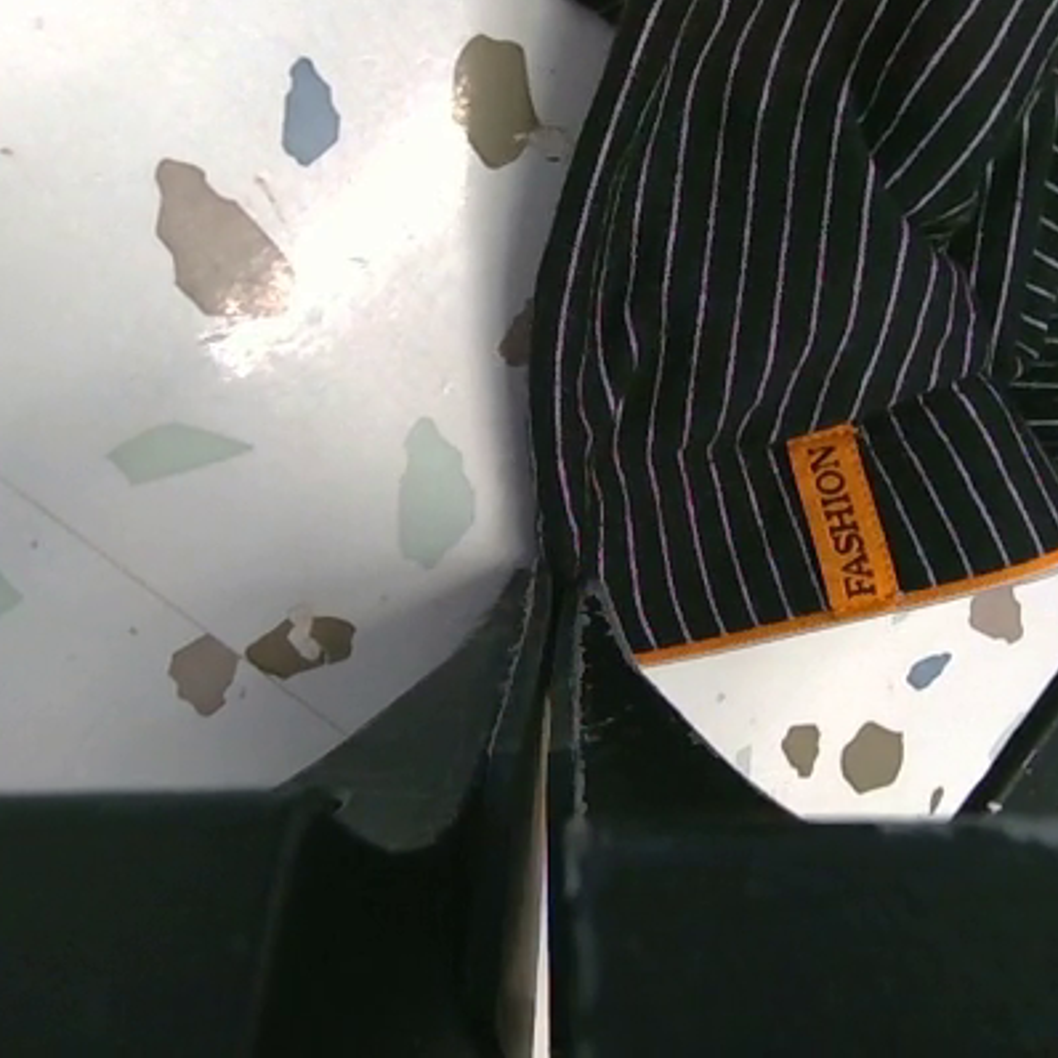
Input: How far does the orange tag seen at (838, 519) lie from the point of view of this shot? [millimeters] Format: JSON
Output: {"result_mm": 153}
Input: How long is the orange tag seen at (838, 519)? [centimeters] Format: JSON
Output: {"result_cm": 2.7}
